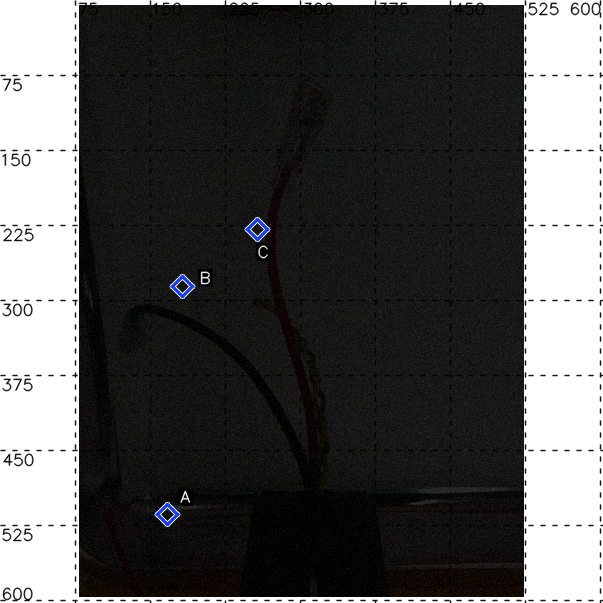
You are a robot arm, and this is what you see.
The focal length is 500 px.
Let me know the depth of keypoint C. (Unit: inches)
7.7 inches
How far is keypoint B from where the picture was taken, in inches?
8.1 inches
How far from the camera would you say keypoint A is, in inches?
9.1 inches
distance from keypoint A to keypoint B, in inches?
4.2 inches
